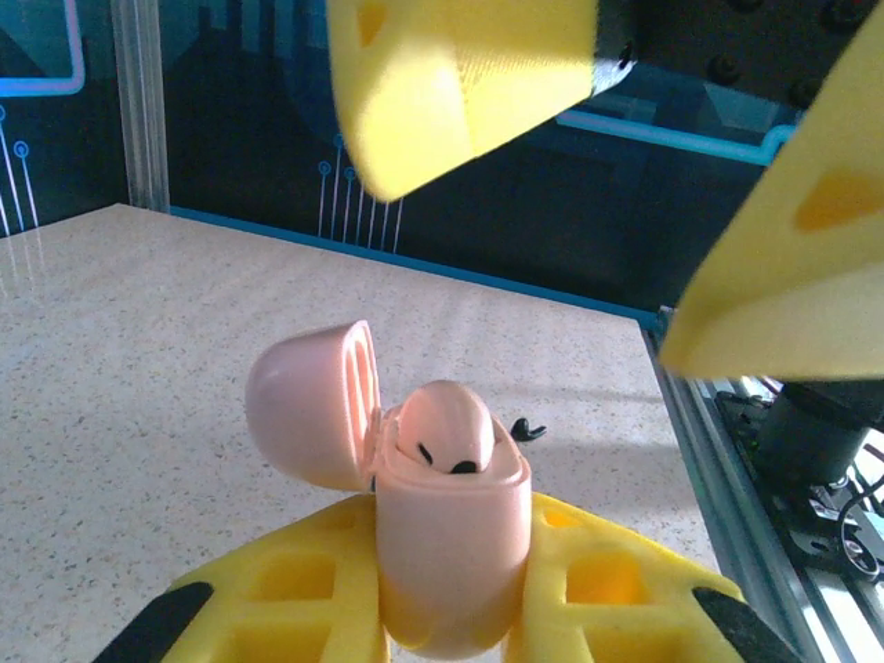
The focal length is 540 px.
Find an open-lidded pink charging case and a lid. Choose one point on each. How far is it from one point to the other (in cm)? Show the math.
Open-lidded pink charging case: at (452, 531), depth ≈ 6.1 cm
Lid: at (311, 390), depth ≈ 6.2 cm
Gap across the image ≈ 2.3 cm
Depth gap = 6.2 - 6.1 = 0.1 cm
Distance = sqrt(gap across the image^2 + depth gap^2) = sqrt(2.3^2 + 0.1^2) = 2.3 cm
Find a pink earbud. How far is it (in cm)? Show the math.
Position in the image: (446, 428)
Edges: (400, 422), (492, 431)
Span in pixels = sqrt((492 - 400)^2 + (431 - 422)^2) = 92 px
Real span ≈ 1.2 cm
Depth = focal length * real span / span in pixels = 540 * 1.2 / 92 = 7.0 cm
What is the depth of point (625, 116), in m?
0.623
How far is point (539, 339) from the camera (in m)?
0.567
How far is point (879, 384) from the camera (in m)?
0.338
